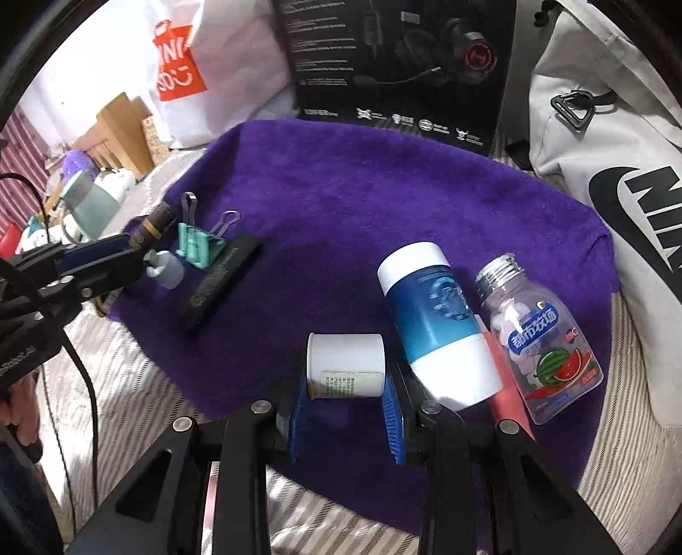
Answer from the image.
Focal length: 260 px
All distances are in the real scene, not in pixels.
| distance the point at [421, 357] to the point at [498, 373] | 3 centimeters. |
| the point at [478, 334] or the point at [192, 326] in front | The point at [478, 334]. |
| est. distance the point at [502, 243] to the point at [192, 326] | 20 centimeters. |
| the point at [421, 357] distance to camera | 10 centimeters. |
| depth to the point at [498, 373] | 9 centimeters. |
